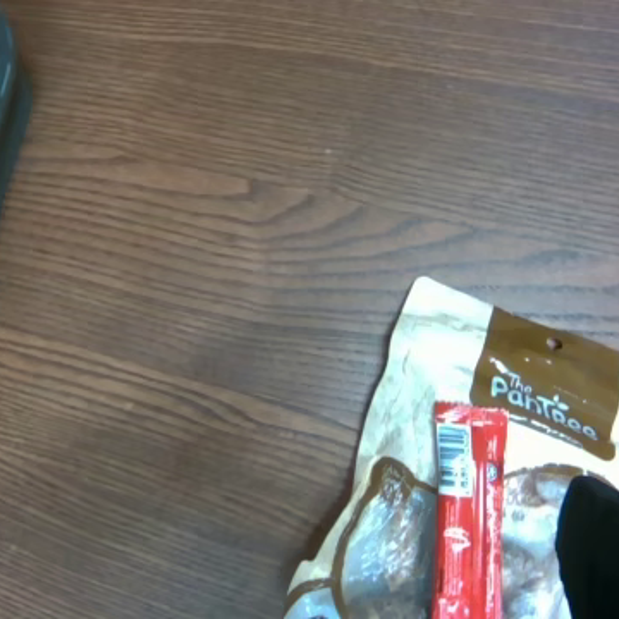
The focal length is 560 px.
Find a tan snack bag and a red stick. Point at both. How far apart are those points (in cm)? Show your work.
Tan snack bag: pixel (606, 418), depth ~ 27.0 cm
Red stick: pixel (471, 429), depth ~ 26.1 cm
Gap in the image plane ~ 7.0 cm
Depth gap = 27.0 - 26.1 = 0.9 cm
Total distance = sqrt(gap in the image plane**2 + depth gap**2) = sqrt(7.0**2 + 0.9**2) = 7.1 cm
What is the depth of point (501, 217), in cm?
31.3
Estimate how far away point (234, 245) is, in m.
0.33
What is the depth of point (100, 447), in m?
0.32
